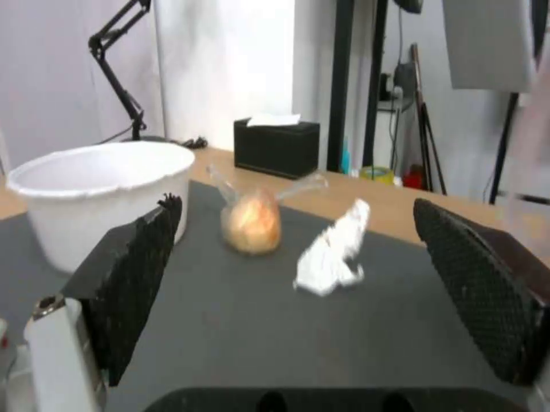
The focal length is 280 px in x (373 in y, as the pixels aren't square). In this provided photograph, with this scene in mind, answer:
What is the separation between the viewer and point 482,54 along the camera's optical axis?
4.628 feet

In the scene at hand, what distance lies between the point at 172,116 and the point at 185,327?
2.934 feet

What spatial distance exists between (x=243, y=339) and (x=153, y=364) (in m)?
0.086

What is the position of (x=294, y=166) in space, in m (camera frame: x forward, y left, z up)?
(0.708, -0.048, 0.073)

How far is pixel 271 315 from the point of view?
313 millimetres

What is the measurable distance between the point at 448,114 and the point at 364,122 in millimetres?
1565

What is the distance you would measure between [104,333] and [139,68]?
114.1cm

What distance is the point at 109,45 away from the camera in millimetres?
894

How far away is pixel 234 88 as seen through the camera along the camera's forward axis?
892 millimetres

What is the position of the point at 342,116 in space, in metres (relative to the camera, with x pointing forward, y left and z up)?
(0.872, -0.209, 0.207)

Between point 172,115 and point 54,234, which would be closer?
point 54,234

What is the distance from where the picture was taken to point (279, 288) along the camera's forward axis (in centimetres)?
35.0

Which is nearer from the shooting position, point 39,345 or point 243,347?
point 39,345

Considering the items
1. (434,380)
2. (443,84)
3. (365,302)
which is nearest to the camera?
(434,380)

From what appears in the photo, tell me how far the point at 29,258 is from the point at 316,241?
39.4 cm

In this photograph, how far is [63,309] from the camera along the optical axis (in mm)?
67

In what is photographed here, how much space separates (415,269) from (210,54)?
789mm

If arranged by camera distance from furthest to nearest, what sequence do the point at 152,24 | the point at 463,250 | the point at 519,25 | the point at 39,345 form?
1. the point at 519,25
2. the point at 152,24
3. the point at 463,250
4. the point at 39,345

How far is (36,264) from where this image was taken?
365 millimetres

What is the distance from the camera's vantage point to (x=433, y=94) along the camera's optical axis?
2508 mm

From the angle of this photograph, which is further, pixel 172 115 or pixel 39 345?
pixel 172 115

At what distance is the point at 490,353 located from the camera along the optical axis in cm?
8.0

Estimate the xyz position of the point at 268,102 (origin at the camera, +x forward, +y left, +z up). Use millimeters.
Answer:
(842, 21, 230)
